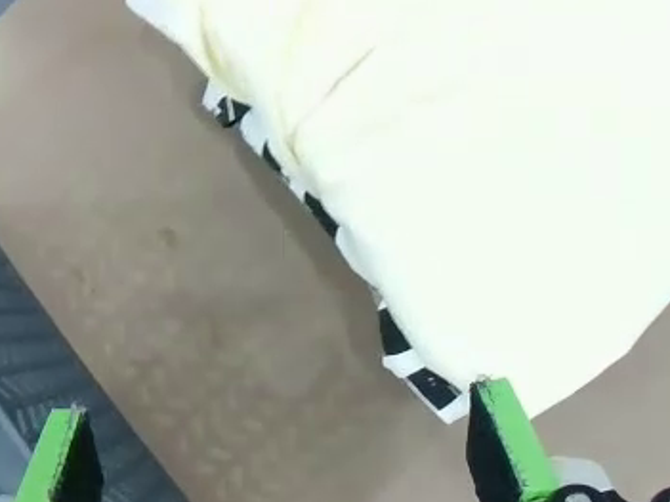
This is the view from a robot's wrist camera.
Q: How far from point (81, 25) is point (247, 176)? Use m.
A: around 0.144 meters
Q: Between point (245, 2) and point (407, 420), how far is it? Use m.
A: around 0.236 meters
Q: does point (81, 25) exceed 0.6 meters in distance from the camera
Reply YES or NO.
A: NO
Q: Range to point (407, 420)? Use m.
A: around 0.373 meters
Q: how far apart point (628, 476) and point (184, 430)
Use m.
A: around 0.259 meters
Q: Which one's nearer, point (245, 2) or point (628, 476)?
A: point (245, 2)
